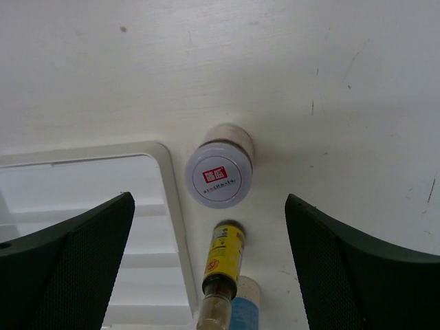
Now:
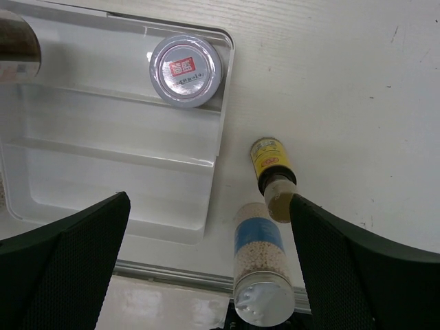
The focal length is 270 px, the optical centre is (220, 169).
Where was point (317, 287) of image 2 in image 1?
on the gripper
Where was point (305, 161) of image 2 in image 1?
[267, 234]
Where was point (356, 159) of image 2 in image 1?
hidden
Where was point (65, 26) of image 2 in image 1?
[33, 169]
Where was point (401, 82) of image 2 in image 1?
[335, 148]
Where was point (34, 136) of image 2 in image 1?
hidden
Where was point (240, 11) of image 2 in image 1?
[165, 124]
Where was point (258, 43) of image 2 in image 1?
[189, 146]
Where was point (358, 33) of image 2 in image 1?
[277, 116]
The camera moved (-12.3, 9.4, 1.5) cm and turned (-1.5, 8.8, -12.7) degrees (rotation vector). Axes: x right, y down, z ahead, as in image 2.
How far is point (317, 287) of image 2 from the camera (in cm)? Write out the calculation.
In image 1: it moves with the camera, so can't triangulate
Depth ≈ 10.7 cm
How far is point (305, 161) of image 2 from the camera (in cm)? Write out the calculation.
In image 1: (267, 234)
Lens distortion: small
With the camera's turn undone = (267, 234) rotated by (1.5, -8.8, 12.7) degrees = (211, 230)
Disparity in x = 211 - 305 = -94 px
Pixels from centre = 211 - 220 = -9 px
Depth = (focal length * move right - pixels from centre * move ahead) / disparity = (270 * (-12.3) - (-9) * 1.5) / (-94) = (-3321 - (-13.5)) / (-94) = -3307.5 / (-94) = 35.2 cm
